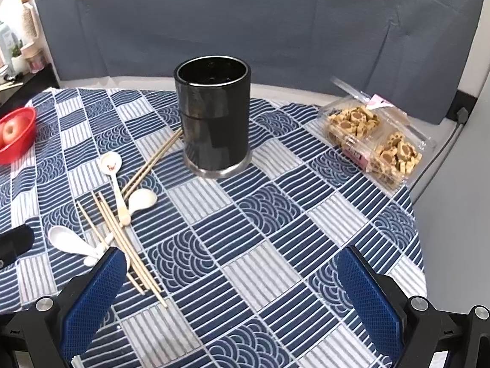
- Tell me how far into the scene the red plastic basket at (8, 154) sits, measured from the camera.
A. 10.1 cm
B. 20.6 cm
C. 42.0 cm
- C
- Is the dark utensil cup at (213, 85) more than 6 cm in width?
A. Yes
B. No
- A
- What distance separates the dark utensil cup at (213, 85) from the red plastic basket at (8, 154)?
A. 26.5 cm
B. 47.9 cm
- B
